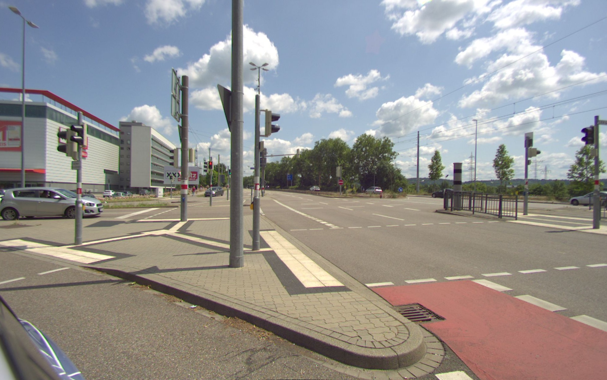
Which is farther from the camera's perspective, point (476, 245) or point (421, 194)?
point (421, 194)

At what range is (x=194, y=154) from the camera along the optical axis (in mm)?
13983

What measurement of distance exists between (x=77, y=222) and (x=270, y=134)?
36.0ft

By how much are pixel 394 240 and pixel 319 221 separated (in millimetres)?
5302

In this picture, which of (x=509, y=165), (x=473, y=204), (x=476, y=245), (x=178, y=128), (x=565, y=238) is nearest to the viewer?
(x=476, y=245)

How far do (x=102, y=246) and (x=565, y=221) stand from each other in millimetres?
15735

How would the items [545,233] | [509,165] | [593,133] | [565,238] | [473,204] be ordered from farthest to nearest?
[509,165]
[473,204]
[593,133]
[545,233]
[565,238]

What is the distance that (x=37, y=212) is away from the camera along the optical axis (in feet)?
47.0

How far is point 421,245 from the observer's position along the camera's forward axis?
7728 millimetres

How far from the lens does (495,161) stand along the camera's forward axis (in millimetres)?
47613

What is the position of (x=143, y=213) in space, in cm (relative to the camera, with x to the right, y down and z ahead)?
(-926, 141, 1881)

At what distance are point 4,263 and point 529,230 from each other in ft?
45.5

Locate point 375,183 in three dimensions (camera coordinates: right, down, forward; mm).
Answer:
(18829, -1196, 77166)

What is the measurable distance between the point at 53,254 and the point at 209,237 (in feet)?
12.6

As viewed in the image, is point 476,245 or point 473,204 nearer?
point 476,245

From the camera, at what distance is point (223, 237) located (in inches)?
377

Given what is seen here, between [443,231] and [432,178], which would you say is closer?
[443,231]

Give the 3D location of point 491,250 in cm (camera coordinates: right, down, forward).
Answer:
(422, 132, 690)

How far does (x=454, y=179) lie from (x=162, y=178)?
70667 mm

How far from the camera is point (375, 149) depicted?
75750 millimetres

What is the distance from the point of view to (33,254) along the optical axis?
759cm

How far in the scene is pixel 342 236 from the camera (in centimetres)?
939

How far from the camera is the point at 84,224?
42.6 feet
